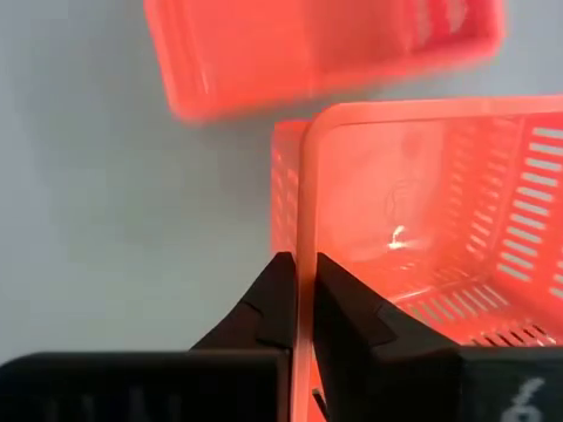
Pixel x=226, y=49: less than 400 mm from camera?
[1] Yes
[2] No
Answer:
[1]
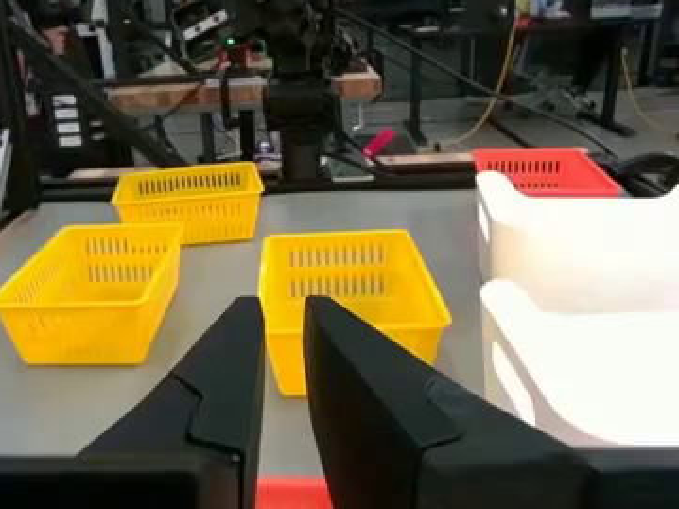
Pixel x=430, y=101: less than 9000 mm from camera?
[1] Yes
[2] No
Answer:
[1]
